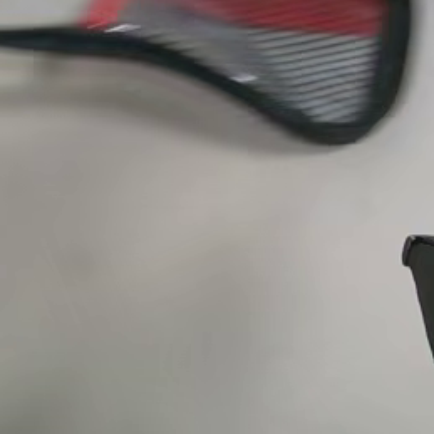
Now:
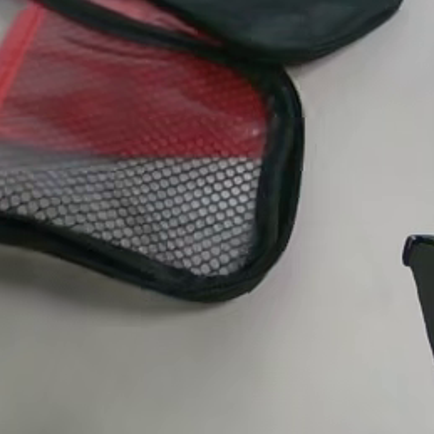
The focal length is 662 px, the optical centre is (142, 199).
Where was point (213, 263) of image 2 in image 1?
[332, 115]
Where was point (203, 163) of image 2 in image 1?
[322, 36]
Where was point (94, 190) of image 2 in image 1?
[224, 45]
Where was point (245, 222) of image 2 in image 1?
[360, 86]
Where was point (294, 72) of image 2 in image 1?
out of view
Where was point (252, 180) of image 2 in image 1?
[366, 54]
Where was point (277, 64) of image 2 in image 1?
out of view
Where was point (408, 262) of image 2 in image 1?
on the gripper
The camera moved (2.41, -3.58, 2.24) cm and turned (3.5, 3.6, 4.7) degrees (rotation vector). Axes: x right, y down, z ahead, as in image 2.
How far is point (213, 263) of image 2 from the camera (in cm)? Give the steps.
Match in image 1: (332, 115)
Lens distortion: small
With the camera's turn undone = (332, 115) rotated by (-3.5, -3.6, -4.7) degrees = (281, 144)
Parallax in y = 144 - 263 = -119 px
Pixels from centre = 144 - 199 = -55 px
Depth = (focal length * move down - pixels from centre * move ahead) / parallax = (662 * (-3.58) - (-55) * 2.24) / (-119) = (-2369.96 - (-123.2)) / (-119) = -2246.76 / (-119) = 18.9 cm
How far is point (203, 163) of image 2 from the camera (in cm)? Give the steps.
Match in image 1: (322, 36)
Lens distortion: small
With the camera's turn undone = (322, 36) rotated by (-3.5, -3.6, -4.7) degrees = (264, 68)
Parallax in y = 68 - 163 = -95 px
Pixels from centre = 68 - 199 = -131 px
Depth = (focal length * move down - pixels from centre * move ahead) / parallax = (662 * (-3.58) - (-131) * 2.24) / (-95) = (-2369.96 - (-293.44)) / (-95) = -2076.52 / (-95) = 21.9 cm
